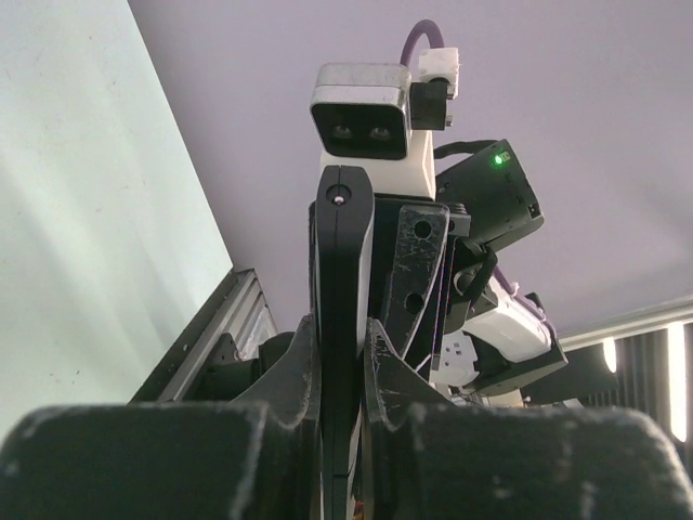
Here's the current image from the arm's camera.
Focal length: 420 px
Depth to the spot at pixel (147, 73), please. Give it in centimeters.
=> Depth: 58.0 cm.
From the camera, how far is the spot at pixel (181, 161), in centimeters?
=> It's 61.8 cm away.
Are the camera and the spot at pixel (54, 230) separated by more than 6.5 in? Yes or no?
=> Yes
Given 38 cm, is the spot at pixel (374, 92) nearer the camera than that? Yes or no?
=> Yes
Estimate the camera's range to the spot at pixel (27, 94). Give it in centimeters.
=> It's roughly 35.4 cm from the lens.
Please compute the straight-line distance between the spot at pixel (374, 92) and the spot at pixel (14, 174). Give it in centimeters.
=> Estimated: 30.3 cm.
